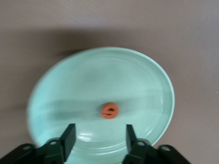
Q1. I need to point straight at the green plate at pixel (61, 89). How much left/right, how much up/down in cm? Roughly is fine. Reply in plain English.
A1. Needs 5 cm left and 5 cm up to point at the green plate at pixel (61, 89).

